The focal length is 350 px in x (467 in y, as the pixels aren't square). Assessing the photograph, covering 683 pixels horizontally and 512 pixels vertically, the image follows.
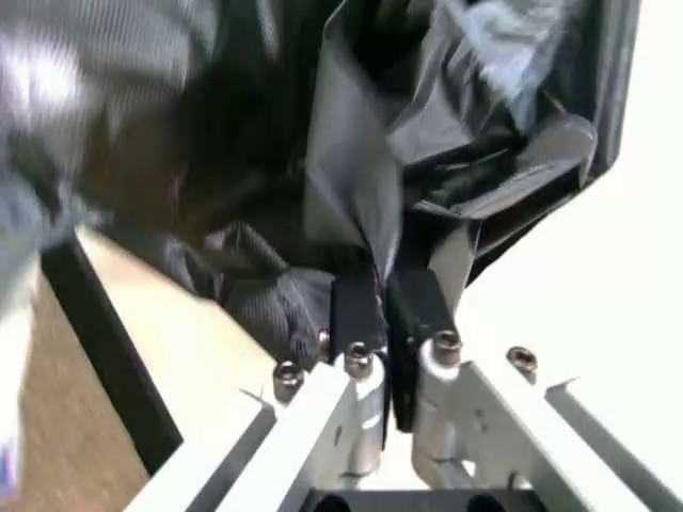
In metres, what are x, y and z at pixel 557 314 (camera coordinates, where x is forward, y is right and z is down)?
(0.275, 0.178, 0.034)

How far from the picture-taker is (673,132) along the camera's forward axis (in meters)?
0.244

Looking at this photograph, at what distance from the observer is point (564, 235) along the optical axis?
0.267m

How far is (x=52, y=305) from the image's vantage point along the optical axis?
369mm

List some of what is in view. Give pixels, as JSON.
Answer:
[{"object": "garbage bag", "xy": [363, 192]}]

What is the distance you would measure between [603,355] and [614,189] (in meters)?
0.098

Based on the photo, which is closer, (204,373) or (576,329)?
(576,329)

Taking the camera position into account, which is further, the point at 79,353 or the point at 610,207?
the point at 79,353

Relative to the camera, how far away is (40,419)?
321 millimetres

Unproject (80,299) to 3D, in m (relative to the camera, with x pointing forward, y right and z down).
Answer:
(0.371, -0.274, 0.034)

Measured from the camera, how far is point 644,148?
0.249 meters

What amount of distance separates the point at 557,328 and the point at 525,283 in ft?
0.123

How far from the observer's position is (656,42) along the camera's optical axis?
0.785ft

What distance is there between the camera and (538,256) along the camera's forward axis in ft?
0.895

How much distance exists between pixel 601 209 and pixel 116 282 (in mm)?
444

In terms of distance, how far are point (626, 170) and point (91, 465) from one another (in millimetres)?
504

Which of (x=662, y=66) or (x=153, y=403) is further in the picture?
(x=153, y=403)

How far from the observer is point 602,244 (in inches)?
10.32
